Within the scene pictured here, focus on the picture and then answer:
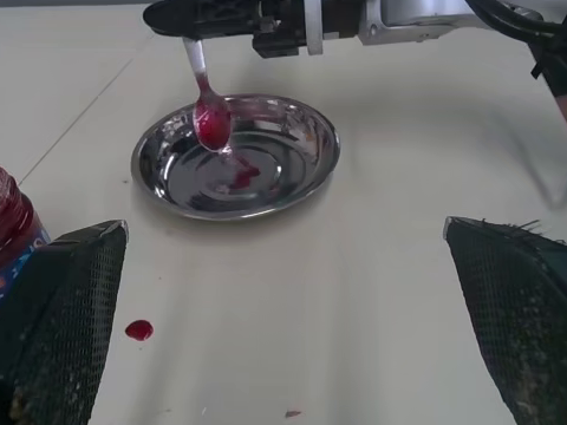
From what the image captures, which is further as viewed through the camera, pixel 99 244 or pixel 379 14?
pixel 379 14

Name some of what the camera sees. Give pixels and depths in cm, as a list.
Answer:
- spoon (203,93): 31.7 cm

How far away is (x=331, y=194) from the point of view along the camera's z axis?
0.307 m

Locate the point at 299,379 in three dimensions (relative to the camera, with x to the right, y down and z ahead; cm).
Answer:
(0.7, 7.6, 21.5)

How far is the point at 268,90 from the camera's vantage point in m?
0.414

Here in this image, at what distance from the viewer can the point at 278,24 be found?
11.07 inches

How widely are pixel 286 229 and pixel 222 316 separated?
70 millimetres

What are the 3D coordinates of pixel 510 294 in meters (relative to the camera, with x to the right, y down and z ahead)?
(0.038, 0.014, 0.082)

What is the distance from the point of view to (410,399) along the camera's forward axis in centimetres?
20.6

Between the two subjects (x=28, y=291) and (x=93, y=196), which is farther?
(x=93, y=196)

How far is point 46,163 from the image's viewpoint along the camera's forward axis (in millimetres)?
354

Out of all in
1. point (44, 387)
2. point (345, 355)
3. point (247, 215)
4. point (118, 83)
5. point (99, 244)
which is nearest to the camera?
point (44, 387)

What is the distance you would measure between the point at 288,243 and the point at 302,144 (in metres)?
0.086

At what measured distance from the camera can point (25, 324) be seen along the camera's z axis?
0.060m

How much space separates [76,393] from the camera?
7.2 centimetres

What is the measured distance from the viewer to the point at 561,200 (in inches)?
11.69

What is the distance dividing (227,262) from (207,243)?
0.068 ft
